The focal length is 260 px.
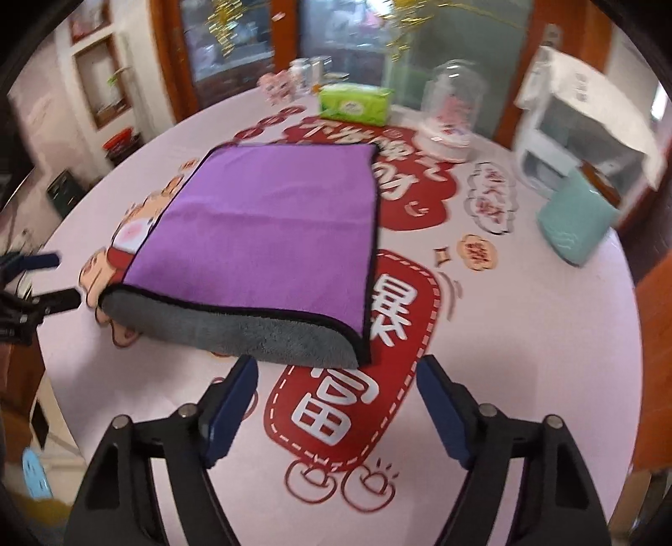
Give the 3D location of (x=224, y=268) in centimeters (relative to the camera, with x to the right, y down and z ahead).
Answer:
(-11.5, -2.1, 24.4)

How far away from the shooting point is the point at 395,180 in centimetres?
33.1

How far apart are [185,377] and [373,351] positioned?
0.169m

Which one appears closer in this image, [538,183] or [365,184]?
[365,184]

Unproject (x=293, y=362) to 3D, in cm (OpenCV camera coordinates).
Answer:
(-3.4, 5.8, 19.4)

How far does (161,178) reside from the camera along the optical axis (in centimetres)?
34.6

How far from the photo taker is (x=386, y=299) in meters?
0.235

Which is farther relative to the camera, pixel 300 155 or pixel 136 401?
pixel 300 155

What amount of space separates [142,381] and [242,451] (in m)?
0.121

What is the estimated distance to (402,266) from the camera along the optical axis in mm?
255

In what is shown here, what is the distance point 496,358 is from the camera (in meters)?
0.205

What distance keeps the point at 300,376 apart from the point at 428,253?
0.182m

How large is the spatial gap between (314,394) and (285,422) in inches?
1.29

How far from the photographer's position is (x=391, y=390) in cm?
19.3

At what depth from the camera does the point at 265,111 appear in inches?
18.87

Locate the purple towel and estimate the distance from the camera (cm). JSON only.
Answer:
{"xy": [272, 227], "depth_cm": 27.2}

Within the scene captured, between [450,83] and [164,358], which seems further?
[450,83]

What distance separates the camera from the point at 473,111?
301mm
